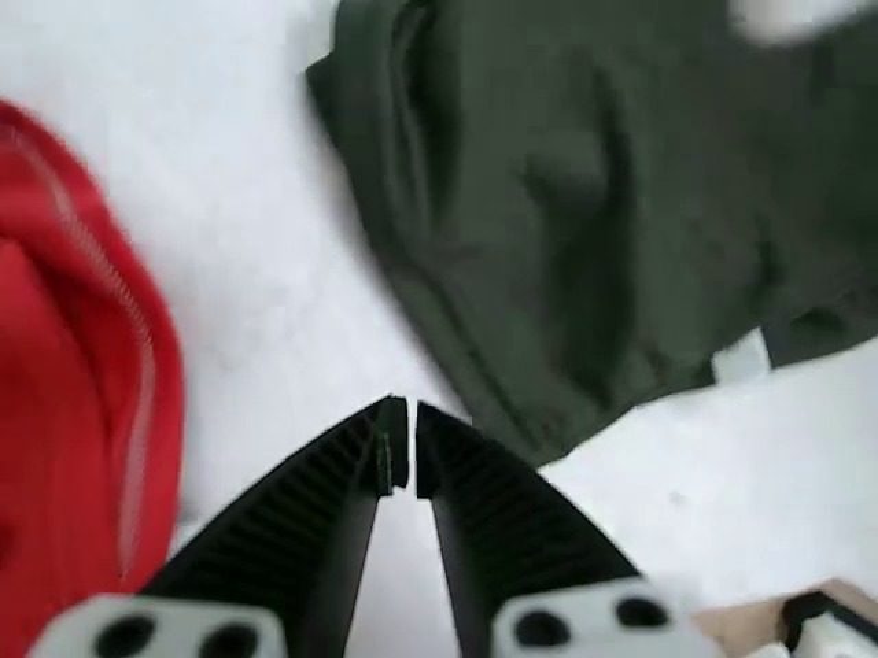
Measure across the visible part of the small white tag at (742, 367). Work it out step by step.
True size: about 1.3 cm
Edges: (735, 345), (746, 380)
Size in pixels = sqrt((746 - 735)^2 + (380 - 345)^2) = 37 px
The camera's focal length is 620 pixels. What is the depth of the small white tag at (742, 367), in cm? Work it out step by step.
Depth = focal length * true size / size in pixels = 620 * 1.3 / 37 = 21.8 cm
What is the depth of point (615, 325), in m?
0.212
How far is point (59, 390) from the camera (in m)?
0.188
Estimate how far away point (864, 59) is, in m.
0.181
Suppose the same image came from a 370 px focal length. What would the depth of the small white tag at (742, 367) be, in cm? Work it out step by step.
Depth = focal length * true size / size in pixels = 370 * 1.3 / 37 = 13.0 cm
